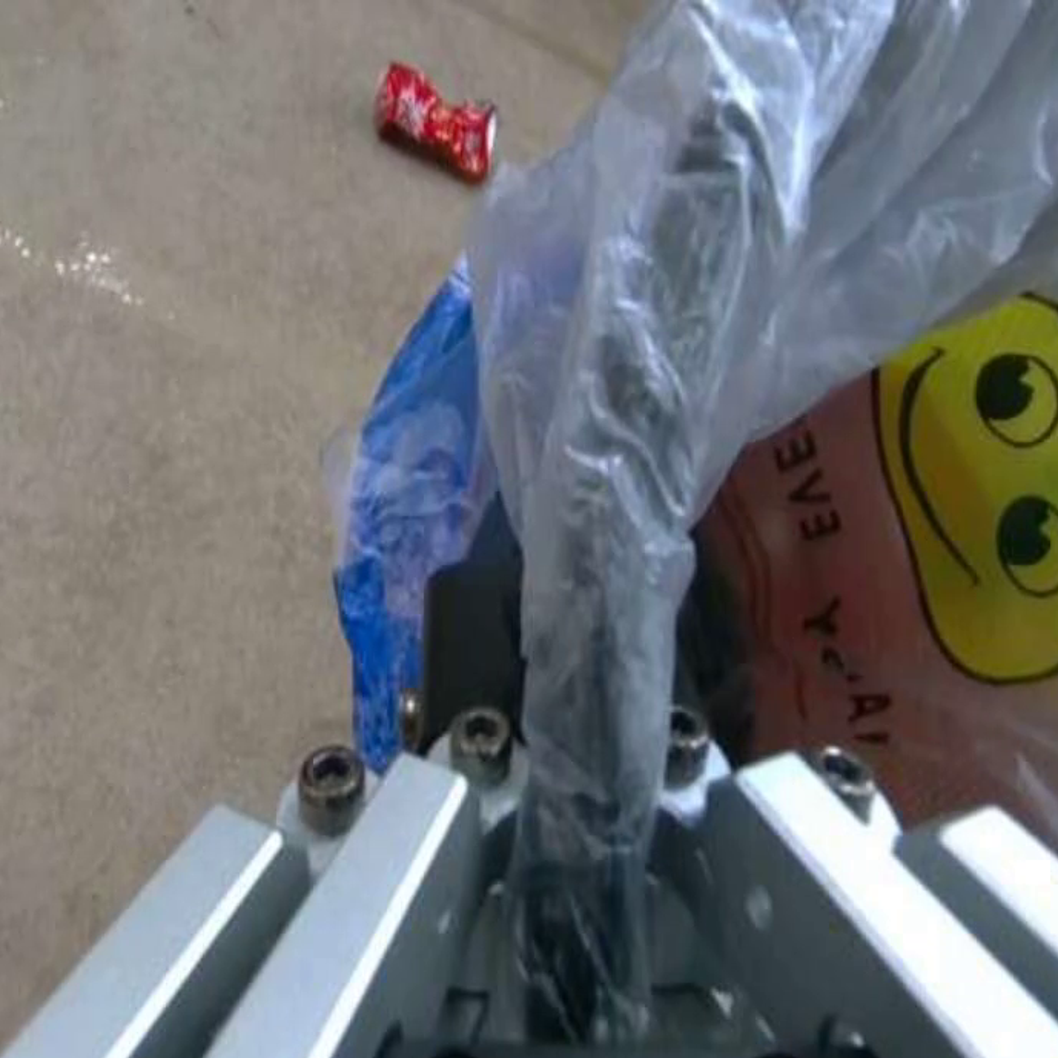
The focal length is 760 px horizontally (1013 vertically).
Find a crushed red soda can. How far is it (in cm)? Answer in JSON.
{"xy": [412, 112], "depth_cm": 75.0}
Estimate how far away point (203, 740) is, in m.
0.422
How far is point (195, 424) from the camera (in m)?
0.525
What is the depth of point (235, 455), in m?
0.524
